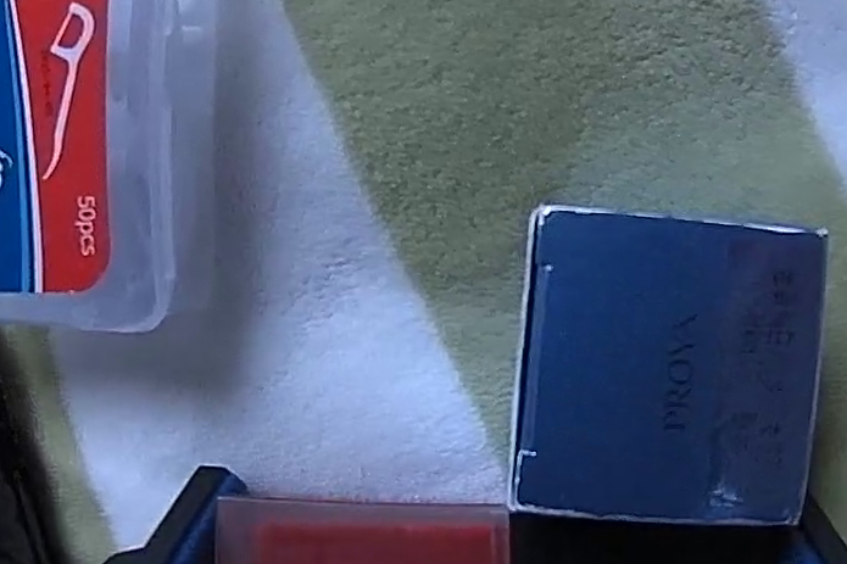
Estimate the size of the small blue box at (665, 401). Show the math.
Real size ≈ 3.8 cm
Edges: (655, 519), (682, 218)
Apparent size = √((682 - 655)² + (519 - 218)²) = 302 px
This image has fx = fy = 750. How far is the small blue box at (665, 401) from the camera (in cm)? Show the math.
Depth = focal length · real size / apparent size = 750 · 3.8 / 302 = 9.4 cm
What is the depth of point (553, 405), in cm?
9.2
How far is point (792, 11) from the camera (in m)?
0.124
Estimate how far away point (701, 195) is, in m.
0.127
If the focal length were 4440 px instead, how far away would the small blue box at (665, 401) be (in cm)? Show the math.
Depth = focal length · real size / apparent size = 4440 · 3.8 / 302 = 55.9 cm
